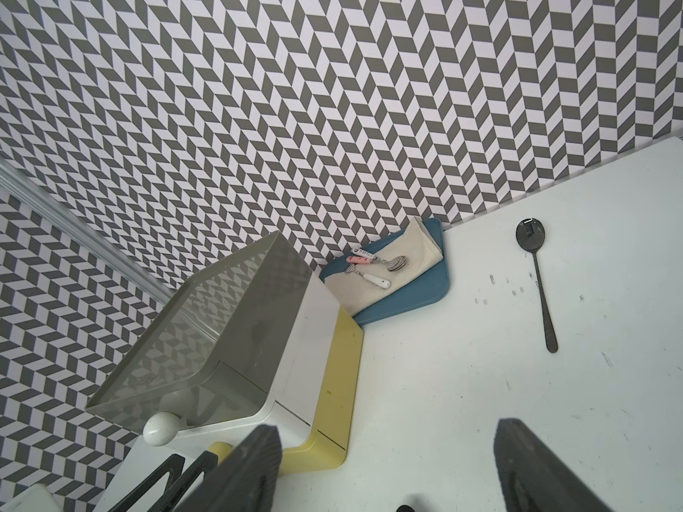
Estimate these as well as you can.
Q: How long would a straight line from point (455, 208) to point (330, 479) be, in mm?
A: 473 millimeters
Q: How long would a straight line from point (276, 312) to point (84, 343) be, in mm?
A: 645 millimeters
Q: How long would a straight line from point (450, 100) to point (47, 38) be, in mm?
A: 643 millimeters
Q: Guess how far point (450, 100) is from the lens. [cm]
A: 45.7 centimeters
